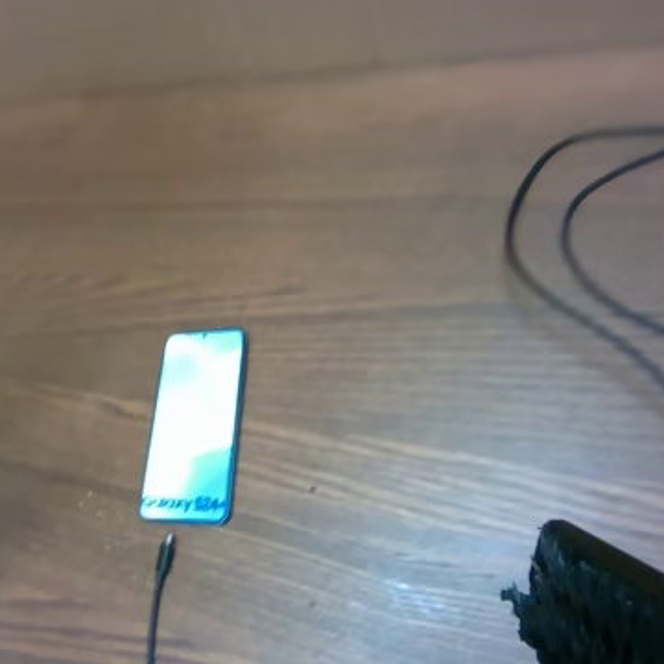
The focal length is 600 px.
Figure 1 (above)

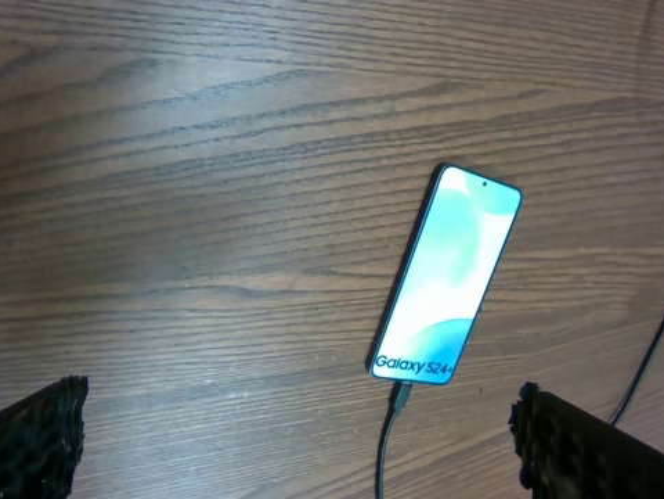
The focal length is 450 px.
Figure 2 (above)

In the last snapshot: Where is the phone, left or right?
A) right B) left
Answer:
A) right
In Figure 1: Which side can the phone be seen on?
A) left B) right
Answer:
A) left
